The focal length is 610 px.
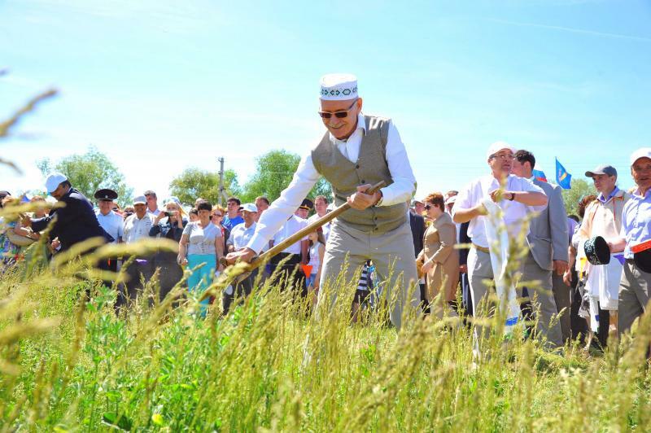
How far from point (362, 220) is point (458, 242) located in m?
3.30

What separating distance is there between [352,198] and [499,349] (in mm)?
1823

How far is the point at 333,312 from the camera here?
249 centimetres

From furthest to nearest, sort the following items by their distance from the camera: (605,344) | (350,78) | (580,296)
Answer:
1. (580,296)
2. (605,344)
3. (350,78)

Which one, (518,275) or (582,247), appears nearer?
(518,275)

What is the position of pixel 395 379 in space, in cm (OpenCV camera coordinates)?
(16, 37, 138)

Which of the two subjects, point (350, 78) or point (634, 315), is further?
point (634, 315)

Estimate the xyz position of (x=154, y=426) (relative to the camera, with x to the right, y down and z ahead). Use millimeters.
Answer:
(-545, 669, 1930)

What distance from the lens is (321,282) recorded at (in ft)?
13.0

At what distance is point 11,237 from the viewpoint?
361 inches

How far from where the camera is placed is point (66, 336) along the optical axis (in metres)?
3.64

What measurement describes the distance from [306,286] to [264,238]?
243 inches

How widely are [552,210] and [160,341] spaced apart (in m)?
4.53

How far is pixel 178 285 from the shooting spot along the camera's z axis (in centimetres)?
166

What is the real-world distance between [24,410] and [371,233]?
257 cm

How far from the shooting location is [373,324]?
131 inches

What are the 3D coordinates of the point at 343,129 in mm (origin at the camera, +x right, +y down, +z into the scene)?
(129, -618, 4281)

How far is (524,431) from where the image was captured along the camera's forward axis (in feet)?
7.44

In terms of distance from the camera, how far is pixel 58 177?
715 cm

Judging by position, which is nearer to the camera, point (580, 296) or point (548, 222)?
point (548, 222)

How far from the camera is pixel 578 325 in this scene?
340 inches

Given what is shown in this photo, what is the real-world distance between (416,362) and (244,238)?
8.66 meters

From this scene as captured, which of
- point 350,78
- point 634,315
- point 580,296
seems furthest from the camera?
point 580,296
